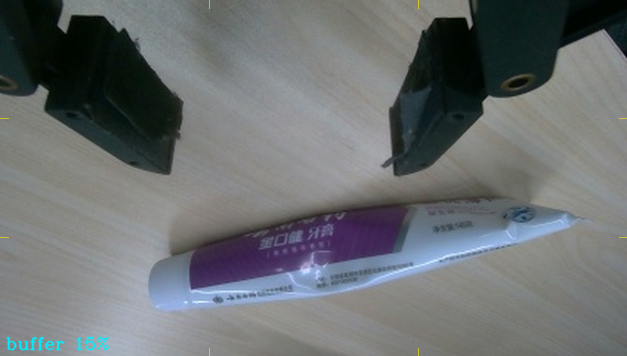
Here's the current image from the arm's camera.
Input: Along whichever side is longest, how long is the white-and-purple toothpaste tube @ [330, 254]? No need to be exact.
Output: Approx. 8 inches
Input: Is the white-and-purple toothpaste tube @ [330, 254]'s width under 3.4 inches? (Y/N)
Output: Y
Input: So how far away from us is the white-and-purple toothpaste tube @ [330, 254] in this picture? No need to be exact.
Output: Approx. 6 inches
